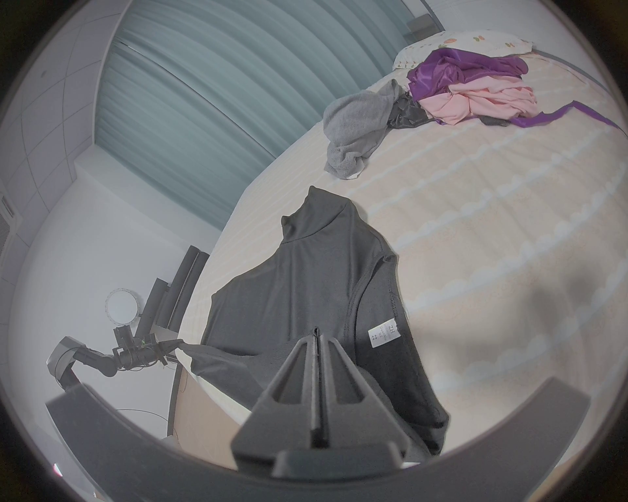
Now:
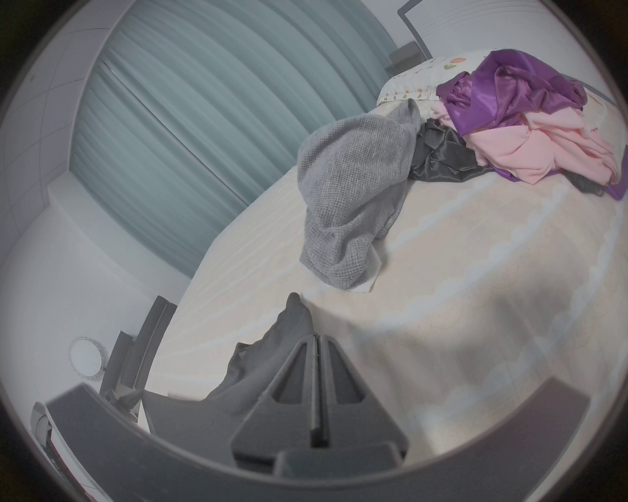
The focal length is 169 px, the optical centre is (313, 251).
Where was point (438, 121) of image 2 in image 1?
[408, 93]
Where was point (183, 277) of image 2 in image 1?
[215, 230]
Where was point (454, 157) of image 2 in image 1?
[413, 114]
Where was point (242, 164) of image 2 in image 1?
[270, 123]
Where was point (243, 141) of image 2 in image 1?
[271, 102]
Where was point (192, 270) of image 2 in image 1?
[222, 222]
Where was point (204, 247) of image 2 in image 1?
[234, 200]
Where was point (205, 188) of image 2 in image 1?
[236, 145]
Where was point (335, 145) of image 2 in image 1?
[343, 110]
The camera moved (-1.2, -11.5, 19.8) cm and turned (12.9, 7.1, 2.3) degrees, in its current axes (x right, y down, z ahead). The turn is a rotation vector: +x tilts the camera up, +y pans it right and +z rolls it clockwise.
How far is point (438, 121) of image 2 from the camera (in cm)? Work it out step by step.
Match in image 1: (408, 93)
Lens distortion: too large to triangulate
Estimated depth ≈ 17.2 cm
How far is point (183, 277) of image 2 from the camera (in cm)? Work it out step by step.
Match in image 1: (215, 230)
Lens distortion: too large to triangulate
Estimated depth ≈ 202.7 cm
